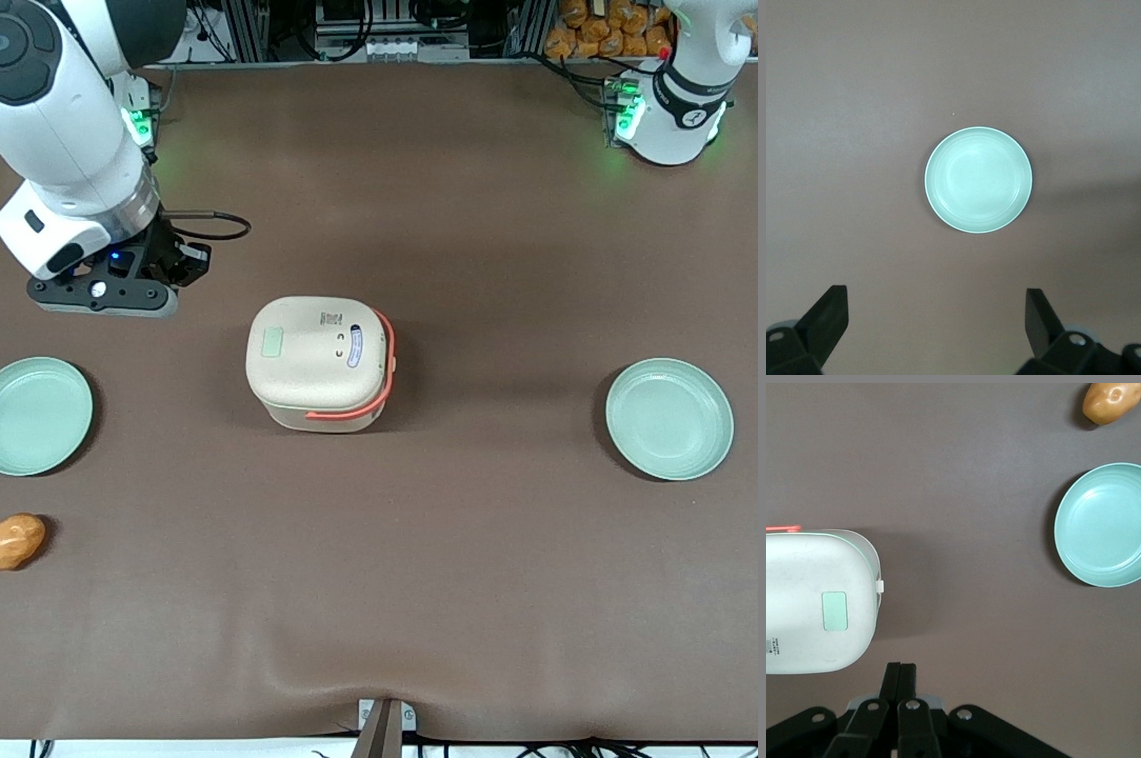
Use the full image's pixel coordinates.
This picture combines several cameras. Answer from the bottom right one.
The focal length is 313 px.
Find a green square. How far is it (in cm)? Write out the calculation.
Location: (835, 612)
Opposite edges: (835, 591), (835, 631)
Size in pixels = 631 - 591 = 40 px
Physical size ≈ 4.4 cm
Depth = focal length × physical size / size in pixels = 313 × 4.4 / 40 = 34.4 cm
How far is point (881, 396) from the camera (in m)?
0.47
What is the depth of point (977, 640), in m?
0.54
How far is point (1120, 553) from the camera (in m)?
0.52
